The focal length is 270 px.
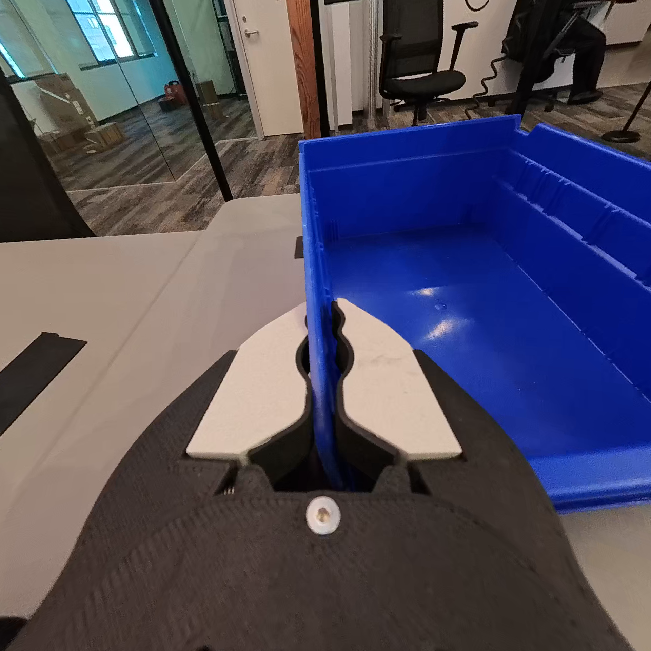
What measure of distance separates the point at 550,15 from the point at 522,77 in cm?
21.0

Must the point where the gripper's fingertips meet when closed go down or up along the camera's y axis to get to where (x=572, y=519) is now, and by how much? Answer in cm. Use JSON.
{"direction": "down", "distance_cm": 10.8}

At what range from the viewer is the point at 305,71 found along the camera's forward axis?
1924 millimetres

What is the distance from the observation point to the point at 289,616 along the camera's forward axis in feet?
0.126

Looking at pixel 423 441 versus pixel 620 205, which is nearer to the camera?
pixel 423 441

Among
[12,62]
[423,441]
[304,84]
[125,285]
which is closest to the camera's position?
[423,441]

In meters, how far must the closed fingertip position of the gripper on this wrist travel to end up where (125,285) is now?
0.388

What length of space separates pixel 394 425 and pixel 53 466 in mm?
242

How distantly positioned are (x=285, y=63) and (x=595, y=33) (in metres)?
2.986

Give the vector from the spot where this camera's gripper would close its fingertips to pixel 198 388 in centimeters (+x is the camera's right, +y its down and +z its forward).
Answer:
(-3.7, 2.9, -6.3)

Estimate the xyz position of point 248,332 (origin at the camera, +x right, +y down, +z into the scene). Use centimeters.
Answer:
(-7.0, 0.6, 25.0)

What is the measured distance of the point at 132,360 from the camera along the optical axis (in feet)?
0.794

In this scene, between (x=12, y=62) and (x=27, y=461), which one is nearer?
(x=27, y=461)

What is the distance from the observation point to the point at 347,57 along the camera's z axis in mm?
2821

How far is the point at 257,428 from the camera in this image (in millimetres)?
68

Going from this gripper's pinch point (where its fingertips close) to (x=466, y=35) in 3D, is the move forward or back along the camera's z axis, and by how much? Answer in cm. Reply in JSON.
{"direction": "forward", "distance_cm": 286.9}

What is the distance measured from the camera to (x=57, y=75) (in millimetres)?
3796

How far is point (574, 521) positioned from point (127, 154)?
16.176ft

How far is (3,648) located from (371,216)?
1.232ft

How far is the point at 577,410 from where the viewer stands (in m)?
0.174

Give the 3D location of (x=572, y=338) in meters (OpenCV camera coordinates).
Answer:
(0.187, 0.010, 0.207)

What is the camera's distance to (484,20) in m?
2.925

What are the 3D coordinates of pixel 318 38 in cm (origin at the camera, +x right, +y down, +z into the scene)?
(-3.3, -134.9, 128.5)

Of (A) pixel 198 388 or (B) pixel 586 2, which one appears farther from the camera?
(B) pixel 586 2

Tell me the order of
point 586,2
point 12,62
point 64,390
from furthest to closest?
point 12,62 → point 586,2 → point 64,390

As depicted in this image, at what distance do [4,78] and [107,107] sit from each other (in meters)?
5.349

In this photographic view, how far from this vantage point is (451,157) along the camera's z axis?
0.273 m
